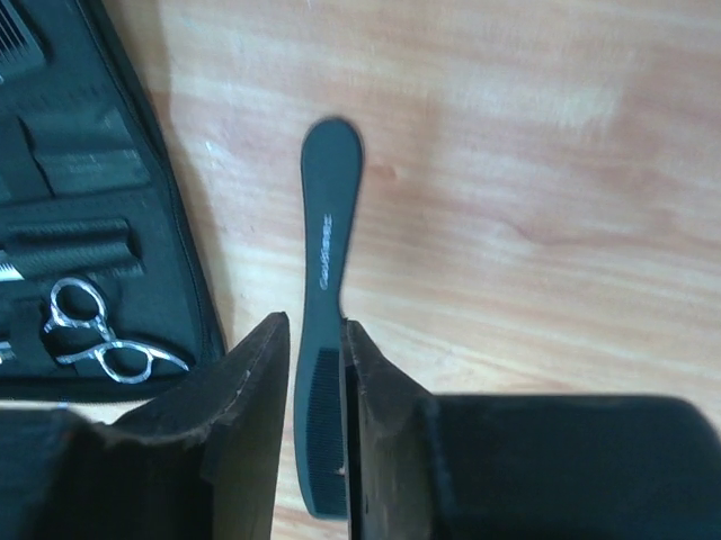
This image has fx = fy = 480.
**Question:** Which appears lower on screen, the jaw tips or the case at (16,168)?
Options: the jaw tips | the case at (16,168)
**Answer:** the jaw tips

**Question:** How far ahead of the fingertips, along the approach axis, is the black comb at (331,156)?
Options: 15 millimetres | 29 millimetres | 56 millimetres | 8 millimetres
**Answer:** 56 millimetres

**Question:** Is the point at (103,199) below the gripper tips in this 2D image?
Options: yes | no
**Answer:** no

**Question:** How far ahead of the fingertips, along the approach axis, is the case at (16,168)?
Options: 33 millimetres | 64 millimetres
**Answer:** 64 millimetres

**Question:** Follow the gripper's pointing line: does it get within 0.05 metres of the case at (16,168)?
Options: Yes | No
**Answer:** No

